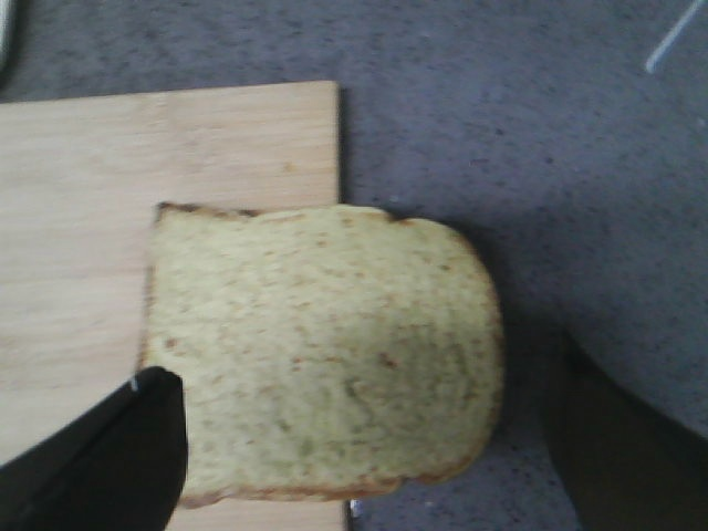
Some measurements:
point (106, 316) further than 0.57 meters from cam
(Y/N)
N.
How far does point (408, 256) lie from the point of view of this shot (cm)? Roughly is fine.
About 22 centimeters.
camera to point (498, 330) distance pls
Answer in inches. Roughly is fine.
About 8 inches.
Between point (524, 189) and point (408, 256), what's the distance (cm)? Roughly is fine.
About 8 centimeters.
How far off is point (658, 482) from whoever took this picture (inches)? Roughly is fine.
About 3 inches.
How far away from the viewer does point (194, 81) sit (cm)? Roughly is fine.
About 28 centimeters.
